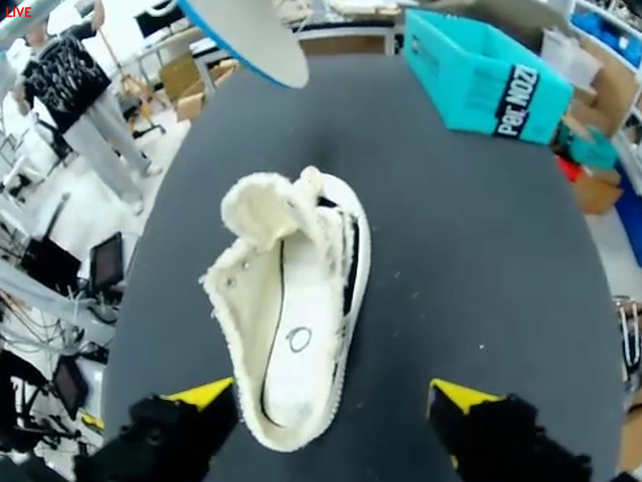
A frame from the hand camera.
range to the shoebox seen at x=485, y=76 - 286 mm
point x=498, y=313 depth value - 231 mm
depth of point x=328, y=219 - 217 mm
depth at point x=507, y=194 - 310 mm
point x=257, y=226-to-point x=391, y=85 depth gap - 297 mm
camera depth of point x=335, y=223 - 220 mm
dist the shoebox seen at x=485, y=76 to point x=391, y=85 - 231 mm
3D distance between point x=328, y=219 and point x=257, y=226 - 59 mm
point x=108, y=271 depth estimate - 857 mm
